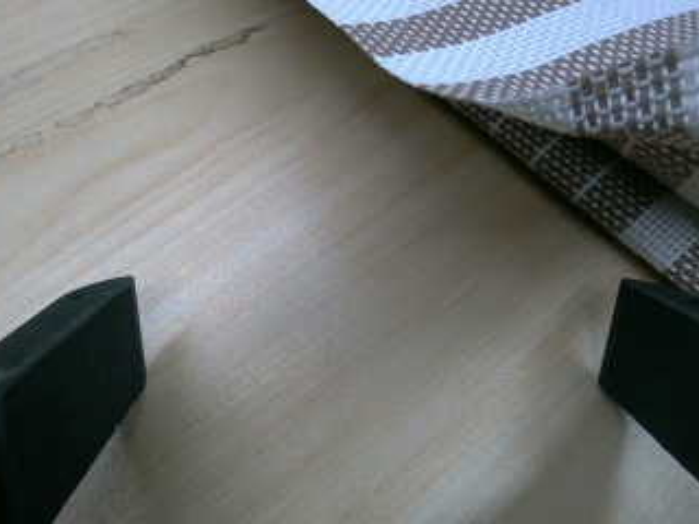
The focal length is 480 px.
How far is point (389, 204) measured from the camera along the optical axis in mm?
116

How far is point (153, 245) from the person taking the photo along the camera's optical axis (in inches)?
4.29

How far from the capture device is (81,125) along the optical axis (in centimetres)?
12.4

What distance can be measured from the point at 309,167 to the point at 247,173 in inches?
0.61

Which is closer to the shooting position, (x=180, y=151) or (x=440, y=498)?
(x=440, y=498)

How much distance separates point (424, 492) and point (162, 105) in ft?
0.376

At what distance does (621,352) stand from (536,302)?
0.025m

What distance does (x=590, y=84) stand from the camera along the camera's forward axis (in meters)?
0.079

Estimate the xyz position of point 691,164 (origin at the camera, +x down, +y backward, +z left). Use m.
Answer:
(-0.018, -0.091, -0.064)

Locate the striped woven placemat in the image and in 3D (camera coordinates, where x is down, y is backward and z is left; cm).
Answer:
[632,99], at (-2.6, -7.6, -4.4)

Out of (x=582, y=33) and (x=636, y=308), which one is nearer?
(x=636, y=308)

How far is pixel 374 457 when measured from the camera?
0.091 metres

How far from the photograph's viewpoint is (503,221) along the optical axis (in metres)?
0.115

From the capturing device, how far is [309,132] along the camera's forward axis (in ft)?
0.411

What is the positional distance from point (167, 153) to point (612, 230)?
0.109 meters

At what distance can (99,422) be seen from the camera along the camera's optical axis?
0.072 metres

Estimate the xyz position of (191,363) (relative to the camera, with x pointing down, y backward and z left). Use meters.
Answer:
(0.021, -0.097, 0.033)
